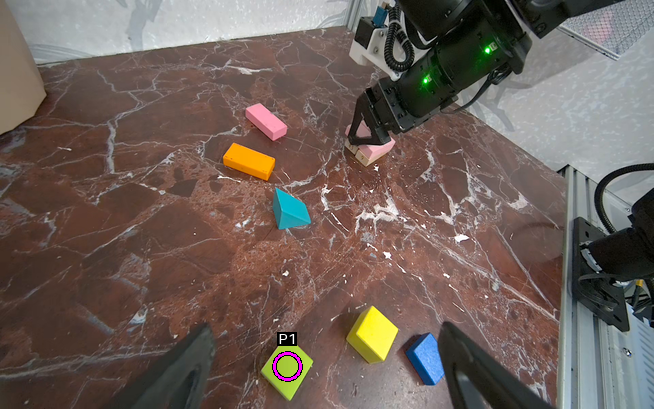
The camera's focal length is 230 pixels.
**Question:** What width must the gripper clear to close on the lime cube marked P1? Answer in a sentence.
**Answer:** The real-world width of the lime cube marked P1 is close to 31 millimeters.

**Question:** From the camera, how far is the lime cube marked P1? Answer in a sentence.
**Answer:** The depth of the lime cube marked P1 is 184 millimeters.

